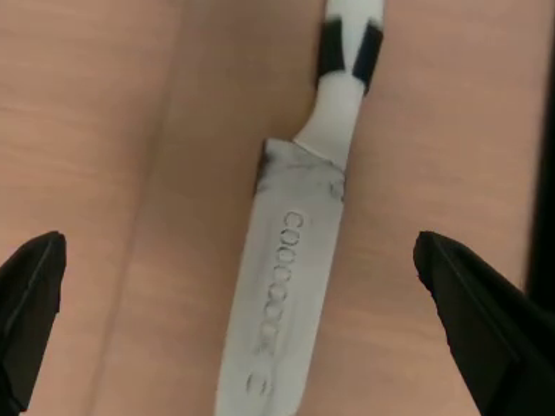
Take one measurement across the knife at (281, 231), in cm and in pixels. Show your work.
Physical size ≈ 4.6 cm
Edges: (249, 225), (335, 243)
Size in pixels = sqrt((335 - 249)^2 + (243 - 225)^2) = 88 px
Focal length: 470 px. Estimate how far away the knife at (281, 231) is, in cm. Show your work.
Depth = focal length * physical size / size in pixels = 470 * 4.6 / 88 = 24.6 cm
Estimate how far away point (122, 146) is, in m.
0.271
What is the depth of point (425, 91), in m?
0.270
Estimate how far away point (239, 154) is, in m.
0.267
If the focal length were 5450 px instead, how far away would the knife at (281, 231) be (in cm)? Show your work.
Depth = focal length * physical size / size in pixels = 5450 * 4.6 / 88 = 284.9 cm
